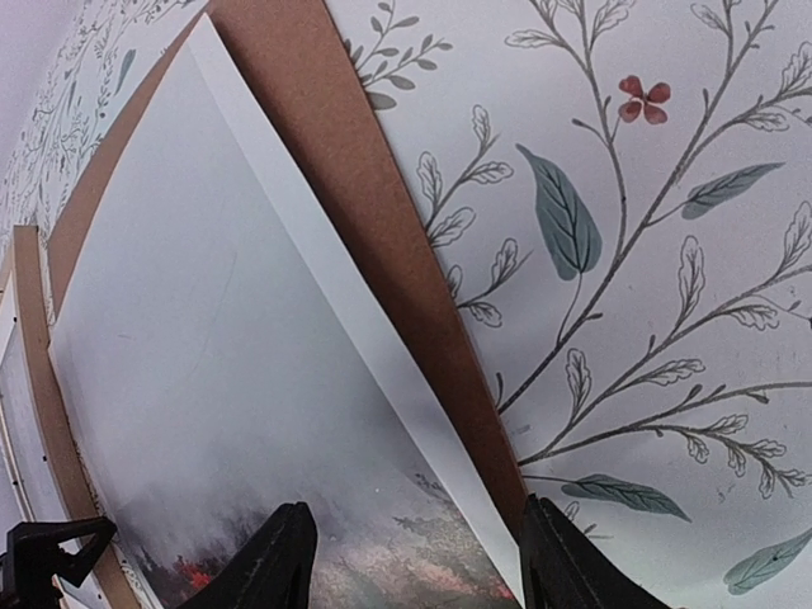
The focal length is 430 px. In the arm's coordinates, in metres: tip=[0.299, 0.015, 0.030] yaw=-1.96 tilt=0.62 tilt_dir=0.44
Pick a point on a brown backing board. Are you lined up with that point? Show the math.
Brown backing board: at (283, 43)
Going straight down, the gripper lands at: (451, 486)
Error right in the image: about -0.060 m
Error up in the image: about 0.147 m
Image right, in the arm's axes = (cos(yaw), sin(yaw)) = (cos(-1.96), sin(-1.96)) = (-0.379, -0.925)
Image up, in the arm's axes = (-sin(yaw), cos(yaw)) = (0.925, -0.379)
Move = error right * image right + error up * image up = -0.060 * (-0.379, -0.925) + 0.147 * (0.925, -0.379) = (0.159, 0.000) m
Target = tip + move = (0.299, 0.015) + (0.159, 0.000) = (0.458, 0.015) m
Length of the move = sqrt(0.159^2 + 0.000^2) = 0.159 m
Lined up (within 0.02 m)? 0.159 >= 0.02, so no
